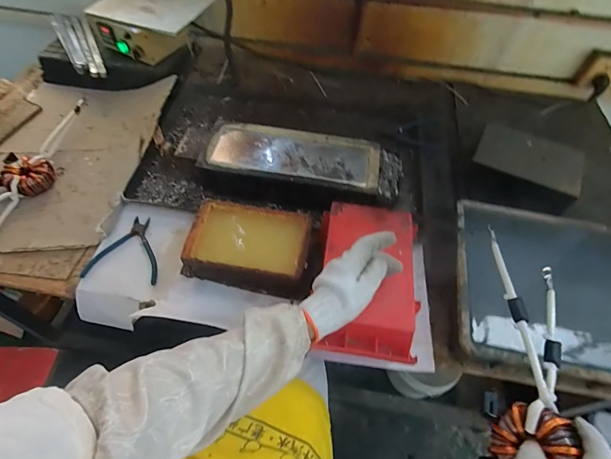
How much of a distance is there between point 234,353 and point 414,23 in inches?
37.92

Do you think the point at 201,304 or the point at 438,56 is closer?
the point at 201,304

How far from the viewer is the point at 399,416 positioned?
1.262 meters

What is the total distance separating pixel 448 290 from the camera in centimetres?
67.2

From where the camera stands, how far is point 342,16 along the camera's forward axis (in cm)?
98.6

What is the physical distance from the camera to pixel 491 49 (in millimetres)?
986

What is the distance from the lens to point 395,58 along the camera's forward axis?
103.1 cm

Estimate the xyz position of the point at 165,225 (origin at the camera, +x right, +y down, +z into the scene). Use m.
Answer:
(-0.274, -0.007, 0.709)

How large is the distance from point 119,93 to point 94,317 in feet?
2.045

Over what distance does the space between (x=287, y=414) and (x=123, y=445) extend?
28.4 cm

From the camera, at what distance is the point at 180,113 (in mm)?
887

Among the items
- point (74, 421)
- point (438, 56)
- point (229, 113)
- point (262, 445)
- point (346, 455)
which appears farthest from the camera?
point (346, 455)

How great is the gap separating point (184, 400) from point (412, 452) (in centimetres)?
117.3

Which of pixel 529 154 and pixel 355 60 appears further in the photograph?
pixel 355 60

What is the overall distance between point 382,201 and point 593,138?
69.3 centimetres

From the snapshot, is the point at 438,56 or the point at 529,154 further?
the point at 438,56

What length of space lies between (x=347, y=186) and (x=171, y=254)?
34.7 cm

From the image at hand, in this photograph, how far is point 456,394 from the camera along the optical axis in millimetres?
1193

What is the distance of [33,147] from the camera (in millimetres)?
828

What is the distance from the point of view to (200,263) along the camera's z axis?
1.955ft

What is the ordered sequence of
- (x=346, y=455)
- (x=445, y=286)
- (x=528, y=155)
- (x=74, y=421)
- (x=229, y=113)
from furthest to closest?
(x=346, y=455)
(x=229, y=113)
(x=528, y=155)
(x=445, y=286)
(x=74, y=421)

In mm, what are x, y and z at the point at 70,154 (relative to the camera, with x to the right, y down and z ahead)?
(-548, -176, 845)

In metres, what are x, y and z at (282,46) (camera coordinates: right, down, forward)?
(-0.067, -0.545, 1.081)
